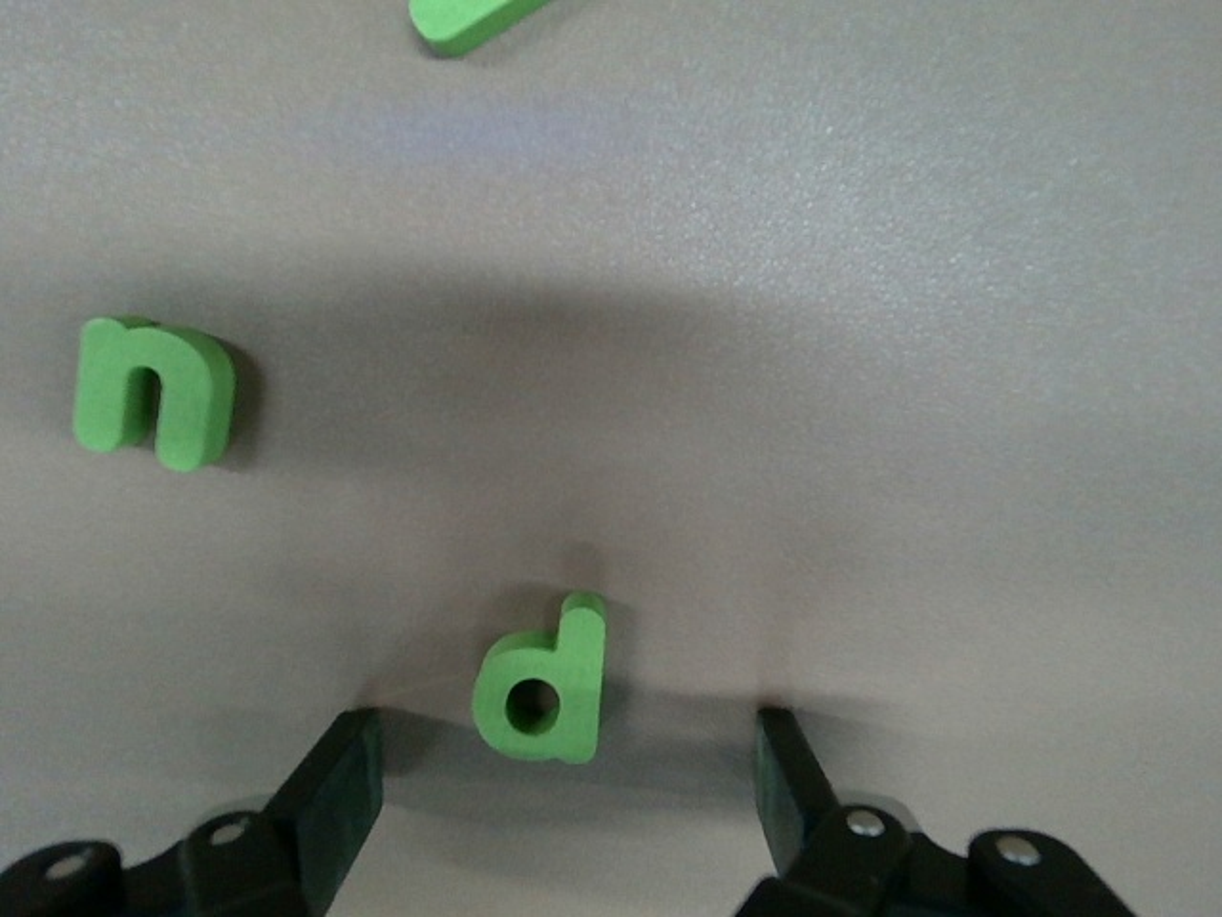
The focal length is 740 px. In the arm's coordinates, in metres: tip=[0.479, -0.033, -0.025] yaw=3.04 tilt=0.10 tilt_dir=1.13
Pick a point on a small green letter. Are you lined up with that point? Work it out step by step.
Small green letter: pixel (527, 663)
Where the gripper would land: (566, 730)
Error right in the picture ≈ -0.004 m
Error up in the picture ≈ 0.029 m
Picture right, in the arm's axes = (cos(yaw), sin(yaw)) = (cos(3.04), sin(3.04)) = (-0.995, 0.101)
Picture up, in the arm's axes = (-sin(yaw), cos(yaw)) = (-0.101, -0.995)
Move = error right × picture right + error up × picture up = -0.004 × (-0.995, 0.101) + 0.029 × (-0.101, -0.995) = (0.001, -0.029) m
Goal = tip + move = (0.479, -0.033) + (0.001, -0.029) = (0.480, -0.062) m
Distance to move = √(0.001² + (-0.029)²) = 0.029 m
Lined up (within 0.02 m)? 0.029 ≥ 0.02, so no
